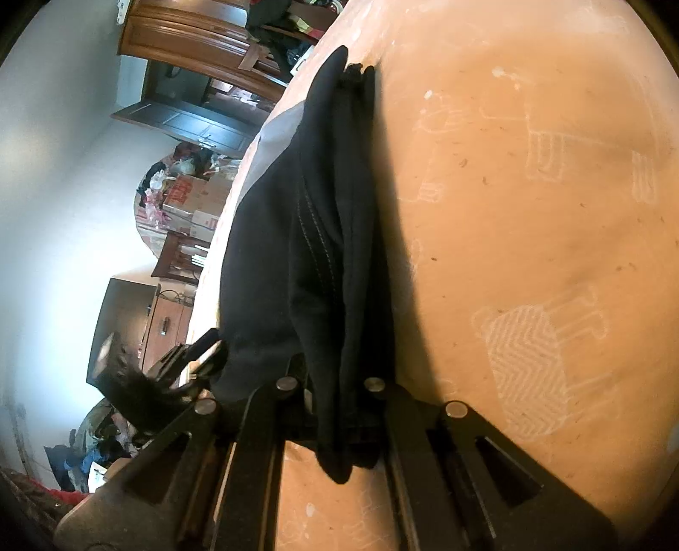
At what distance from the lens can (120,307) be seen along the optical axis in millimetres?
1379

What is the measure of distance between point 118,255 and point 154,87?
6.458 ft

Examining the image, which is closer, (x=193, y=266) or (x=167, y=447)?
(x=167, y=447)

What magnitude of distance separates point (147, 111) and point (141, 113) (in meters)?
0.075

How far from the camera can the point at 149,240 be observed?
1.671 m

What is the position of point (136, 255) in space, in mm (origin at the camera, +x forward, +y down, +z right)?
(1608, -158, -1596)

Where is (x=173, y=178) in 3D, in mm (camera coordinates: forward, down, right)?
(1696, -779, -1328)

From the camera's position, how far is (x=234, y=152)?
6.795 ft

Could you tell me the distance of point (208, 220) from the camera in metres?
1.711

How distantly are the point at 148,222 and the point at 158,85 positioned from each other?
1.758 m

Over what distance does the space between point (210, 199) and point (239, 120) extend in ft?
3.824

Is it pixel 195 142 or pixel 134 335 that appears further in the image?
pixel 195 142

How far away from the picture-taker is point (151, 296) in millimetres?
1494

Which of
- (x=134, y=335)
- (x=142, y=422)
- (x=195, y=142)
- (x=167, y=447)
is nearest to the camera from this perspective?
(x=167, y=447)

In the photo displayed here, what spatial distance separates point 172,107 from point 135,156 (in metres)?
0.724

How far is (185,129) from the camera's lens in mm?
1898

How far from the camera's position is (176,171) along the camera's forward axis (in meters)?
1.750

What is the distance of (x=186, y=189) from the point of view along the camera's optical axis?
171.0 cm

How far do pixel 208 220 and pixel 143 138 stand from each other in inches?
54.12

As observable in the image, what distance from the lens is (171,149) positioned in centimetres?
191.6

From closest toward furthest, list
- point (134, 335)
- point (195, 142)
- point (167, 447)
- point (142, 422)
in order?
1. point (167, 447)
2. point (142, 422)
3. point (134, 335)
4. point (195, 142)

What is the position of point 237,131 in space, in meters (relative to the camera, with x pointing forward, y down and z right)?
(2.202, -1.443, -1.019)

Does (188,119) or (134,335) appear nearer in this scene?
(134,335)
